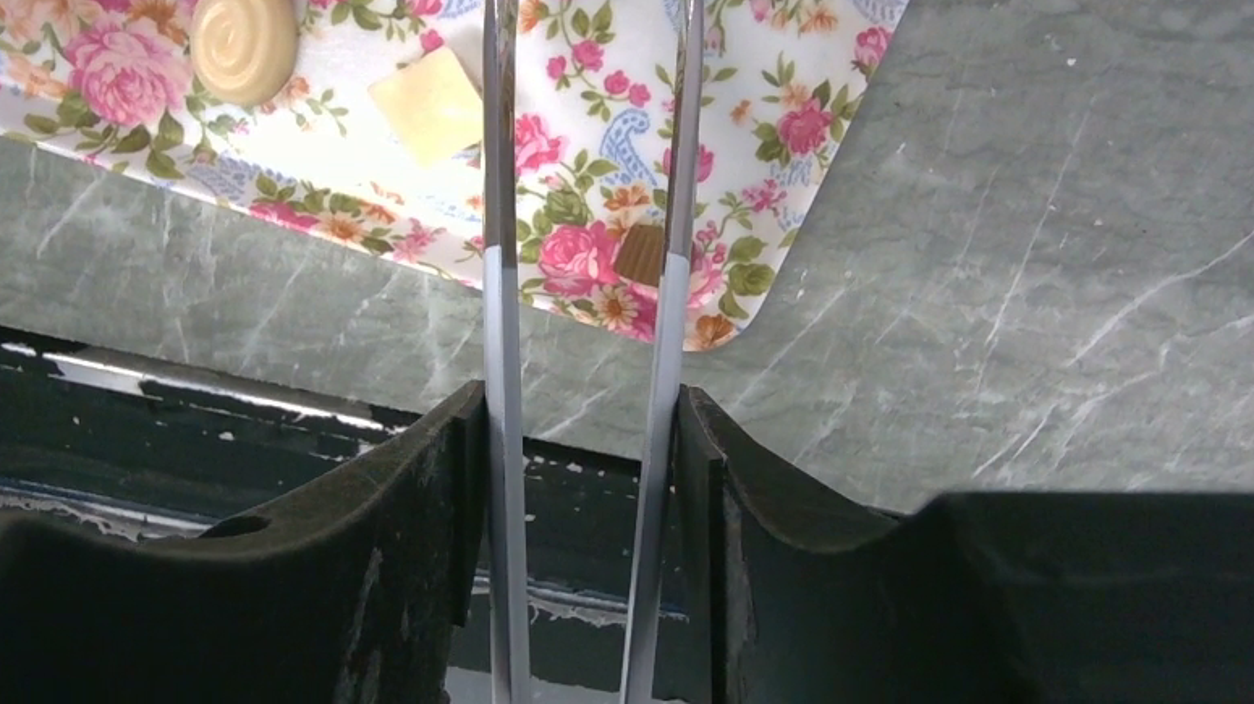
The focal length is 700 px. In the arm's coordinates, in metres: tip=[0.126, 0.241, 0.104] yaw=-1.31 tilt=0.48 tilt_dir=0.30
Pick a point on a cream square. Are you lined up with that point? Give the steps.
Cream square: pixel (426, 104)
Spot straight below the gripper: (602, 261)
Gap right in the picture ~ -0.049 m
Gap up in the picture ~ 0.053 m
Picture right, in the arm's axes = (cos(yaw), sin(yaw)) = (cos(-1.31), sin(-1.31)) = (0.258, -0.966)
Picture up, in the arm's axes = (-sin(yaw), cos(yaw)) = (0.966, 0.258)
Move = gap right * picture right + gap up * picture up = -0.049 * (0.258, -0.966) + 0.053 * (0.966, 0.258) = (0.039, 0.061) m
Goal = tip + move = (0.126, 0.241) + (0.039, 0.061) = (0.165, 0.302) m
Length of the move = sqrt(0.039**2 + 0.061**2) = 0.072 m
Lined up (within 0.02 m)? 0.072 >= 0.02, so no
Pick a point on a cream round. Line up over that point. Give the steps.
Cream round: pixel (243, 36)
Spot straight below the gripper: (602, 261)
Gap right in the picture ~ -0.098 m
Gap up in the picture ~ 0.072 m
Picture right, in the arm's axes = (cos(yaw), sin(yaw)) = (cos(-1.31), sin(-1.31)) = (0.258, -0.966)
Picture up, in the arm's axes = (-sin(yaw), cos(yaw)) = (0.966, 0.258)
Move = gap right * picture right + gap up * picture up = -0.098 * (0.258, -0.966) + 0.072 * (0.966, 0.258) = (0.044, 0.113) m
Goal = tip + move = (0.126, 0.241) + (0.044, 0.113) = (0.170, 0.354) m
Length of the move = sqrt(0.044**2 + 0.113**2) = 0.121 m
Lined up to begin with (within 0.02 m)? 0.121 >= 0.02, so no
